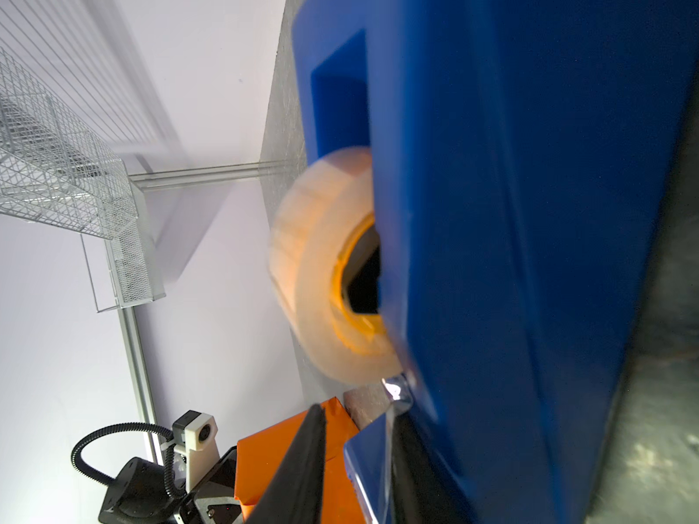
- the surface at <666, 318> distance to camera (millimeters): 68
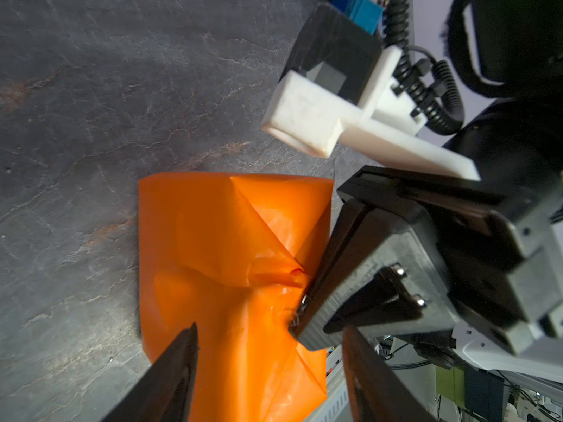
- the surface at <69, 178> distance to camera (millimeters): 162
